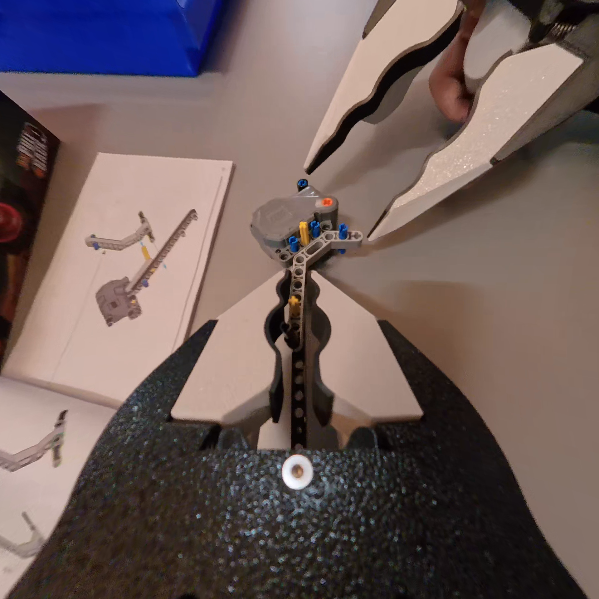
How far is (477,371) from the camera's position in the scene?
153 mm

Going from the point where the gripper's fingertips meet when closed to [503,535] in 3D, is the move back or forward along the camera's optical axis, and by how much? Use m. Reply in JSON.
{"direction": "back", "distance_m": 0.110}

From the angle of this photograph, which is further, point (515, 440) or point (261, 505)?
point (515, 440)

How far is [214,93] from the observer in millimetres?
228

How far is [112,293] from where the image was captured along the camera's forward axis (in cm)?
18.9

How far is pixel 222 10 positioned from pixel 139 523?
0.395 meters

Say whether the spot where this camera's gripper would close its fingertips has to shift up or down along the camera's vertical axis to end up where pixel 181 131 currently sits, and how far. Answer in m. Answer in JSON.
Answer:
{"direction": "up", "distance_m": 0.134}

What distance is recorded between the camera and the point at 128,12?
0.191 metres

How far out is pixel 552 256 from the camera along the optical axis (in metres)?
0.164

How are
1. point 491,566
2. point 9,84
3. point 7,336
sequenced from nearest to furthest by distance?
point 491,566 < point 7,336 < point 9,84

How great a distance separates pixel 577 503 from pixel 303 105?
0.319m

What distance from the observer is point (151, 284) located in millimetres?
188

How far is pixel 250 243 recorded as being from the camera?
19.0 cm

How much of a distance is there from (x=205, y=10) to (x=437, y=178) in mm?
245

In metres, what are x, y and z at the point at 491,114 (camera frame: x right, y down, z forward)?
(0.084, -0.081, 0.110)

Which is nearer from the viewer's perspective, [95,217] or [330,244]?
[330,244]

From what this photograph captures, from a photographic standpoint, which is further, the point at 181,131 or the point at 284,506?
the point at 181,131

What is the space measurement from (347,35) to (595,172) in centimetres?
22.8

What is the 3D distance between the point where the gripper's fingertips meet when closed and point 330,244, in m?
0.026

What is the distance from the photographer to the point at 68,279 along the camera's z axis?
19.6 cm

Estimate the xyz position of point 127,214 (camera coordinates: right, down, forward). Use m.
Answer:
(-0.140, -0.069, 0.205)

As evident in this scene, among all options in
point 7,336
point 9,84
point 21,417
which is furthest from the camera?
point 9,84

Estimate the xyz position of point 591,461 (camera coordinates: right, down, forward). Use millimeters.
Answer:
(159, 88, 137)

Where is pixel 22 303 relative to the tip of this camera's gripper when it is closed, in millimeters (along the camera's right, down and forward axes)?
(-217, 17, 44)

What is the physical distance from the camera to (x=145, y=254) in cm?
19.4

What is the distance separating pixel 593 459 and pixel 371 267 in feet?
0.524

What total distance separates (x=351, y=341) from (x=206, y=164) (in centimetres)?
20.0
